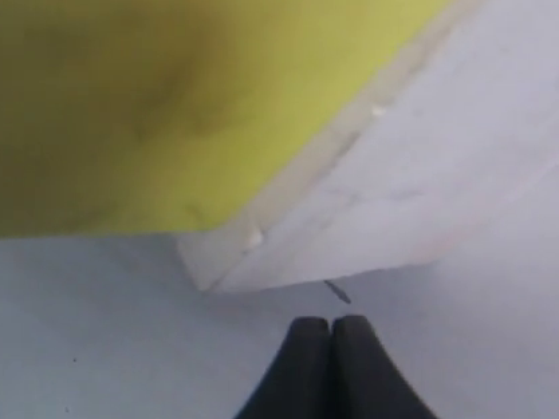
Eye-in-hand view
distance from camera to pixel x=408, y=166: 107 mm.
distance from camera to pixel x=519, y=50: 91 mm.
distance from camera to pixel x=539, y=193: 153 mm.
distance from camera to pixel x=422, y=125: 97 mm.
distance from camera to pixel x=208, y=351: 237 mm.
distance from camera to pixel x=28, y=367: 329 mm.
